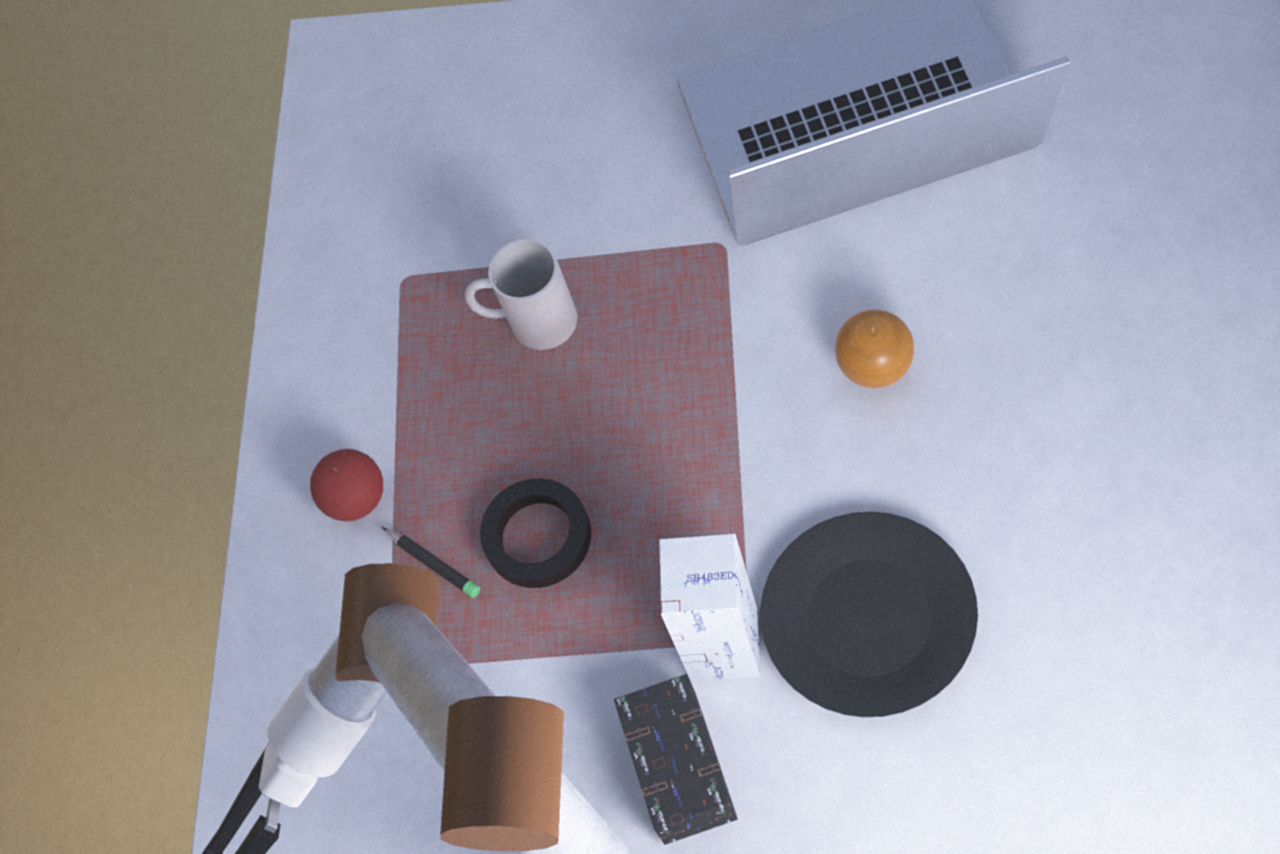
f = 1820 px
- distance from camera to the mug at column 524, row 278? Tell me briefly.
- Roughly 1.99 meters.
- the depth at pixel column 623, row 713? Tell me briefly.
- I'd say 1.74 meters.
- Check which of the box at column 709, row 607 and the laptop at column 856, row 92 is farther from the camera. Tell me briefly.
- That would be the laptop.
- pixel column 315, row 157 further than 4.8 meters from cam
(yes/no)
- No.
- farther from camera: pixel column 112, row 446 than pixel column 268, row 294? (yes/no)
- Yes.
